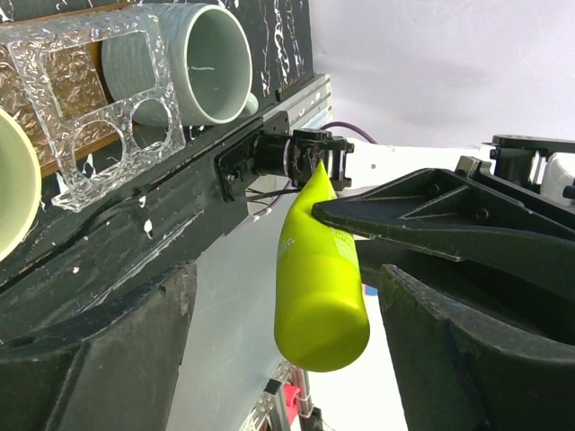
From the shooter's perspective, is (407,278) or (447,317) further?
(407,278)

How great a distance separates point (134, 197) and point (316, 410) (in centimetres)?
85.3

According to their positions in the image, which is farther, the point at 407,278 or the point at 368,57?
the point at 368,57

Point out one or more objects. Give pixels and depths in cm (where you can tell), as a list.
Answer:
- tube [319,278]: 12.6 cm
- clear plastic holder [88,108]

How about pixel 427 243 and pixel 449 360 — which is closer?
pixel 449 360

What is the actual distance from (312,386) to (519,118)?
816 mm

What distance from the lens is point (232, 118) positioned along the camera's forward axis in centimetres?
34.0

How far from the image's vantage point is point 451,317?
3.38 inches

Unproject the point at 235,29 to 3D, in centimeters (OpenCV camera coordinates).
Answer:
(-4.4, -15.8, 33.0)

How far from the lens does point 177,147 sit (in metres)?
0.30

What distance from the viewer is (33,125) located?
0.21 m

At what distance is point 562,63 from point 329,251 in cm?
66.2

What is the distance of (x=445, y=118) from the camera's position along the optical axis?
0.72 meters

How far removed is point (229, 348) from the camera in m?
0.62

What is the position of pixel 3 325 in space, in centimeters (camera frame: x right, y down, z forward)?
(-22.7, 8.8, 30.8)

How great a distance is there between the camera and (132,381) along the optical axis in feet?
0.28

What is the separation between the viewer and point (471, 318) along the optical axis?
0.09 metres

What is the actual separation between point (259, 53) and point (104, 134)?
0.38 m
